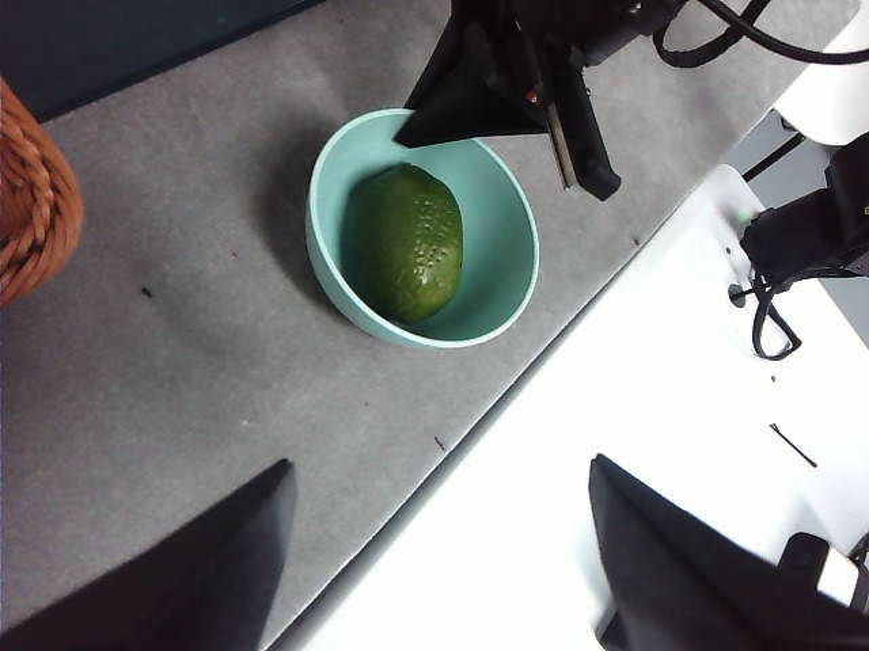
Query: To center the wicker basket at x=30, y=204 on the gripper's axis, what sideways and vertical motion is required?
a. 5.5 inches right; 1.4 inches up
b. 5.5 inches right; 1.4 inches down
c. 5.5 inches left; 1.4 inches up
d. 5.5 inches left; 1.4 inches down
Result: c
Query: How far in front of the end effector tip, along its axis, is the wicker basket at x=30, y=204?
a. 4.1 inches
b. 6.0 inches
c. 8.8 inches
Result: a
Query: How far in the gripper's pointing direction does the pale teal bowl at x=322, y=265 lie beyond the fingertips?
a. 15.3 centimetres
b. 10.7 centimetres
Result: a
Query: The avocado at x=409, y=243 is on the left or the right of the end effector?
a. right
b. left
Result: b
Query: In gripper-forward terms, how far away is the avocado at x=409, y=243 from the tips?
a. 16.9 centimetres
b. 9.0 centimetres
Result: a
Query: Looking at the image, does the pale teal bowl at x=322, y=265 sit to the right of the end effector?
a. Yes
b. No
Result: b
